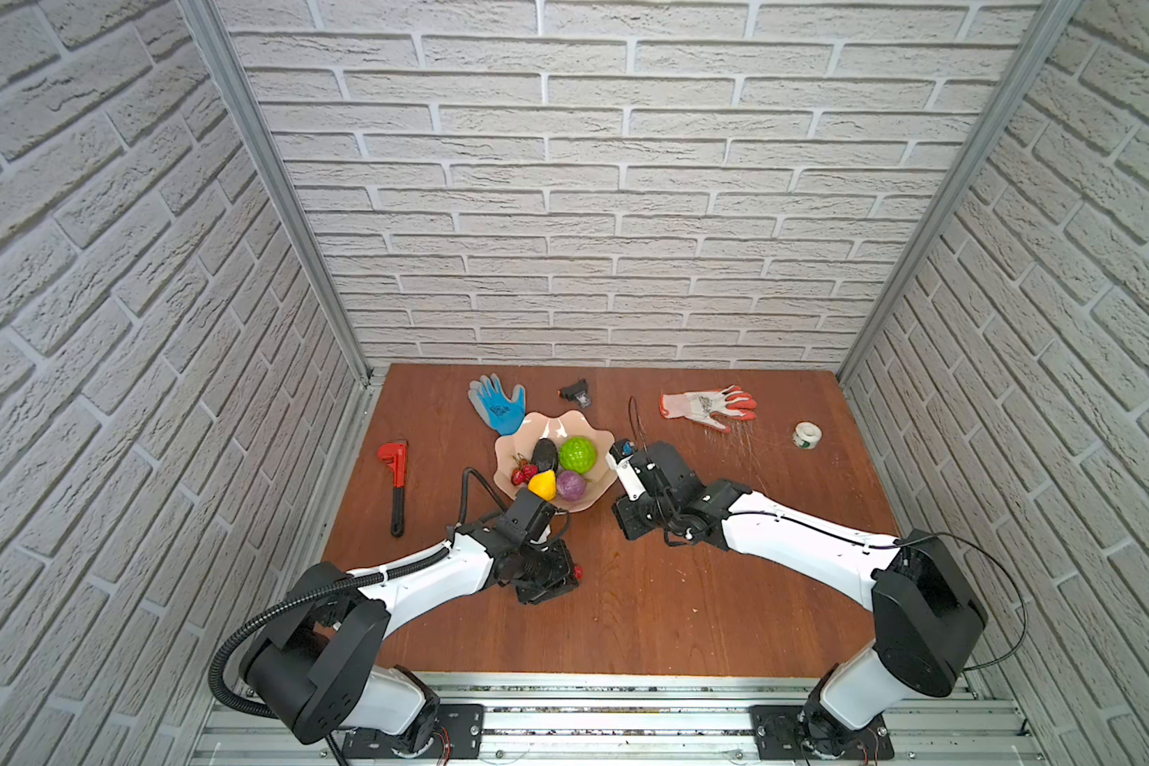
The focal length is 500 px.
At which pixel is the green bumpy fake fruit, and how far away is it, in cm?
(578, 455), 99.4 cm
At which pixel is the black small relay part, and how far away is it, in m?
(579, 392), 1.187 m
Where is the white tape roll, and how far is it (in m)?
(807, 434), 1.105 m
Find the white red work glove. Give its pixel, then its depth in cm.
(710, 407), 117.7 cm
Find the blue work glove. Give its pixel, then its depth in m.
(503, 415), 1.144 m
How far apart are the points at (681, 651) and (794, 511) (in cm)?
39.1
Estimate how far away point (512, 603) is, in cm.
87.8
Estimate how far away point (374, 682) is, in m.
0.519
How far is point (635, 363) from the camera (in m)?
1.269
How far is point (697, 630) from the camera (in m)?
0.861
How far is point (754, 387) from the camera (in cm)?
123.2
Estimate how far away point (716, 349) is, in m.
1.242
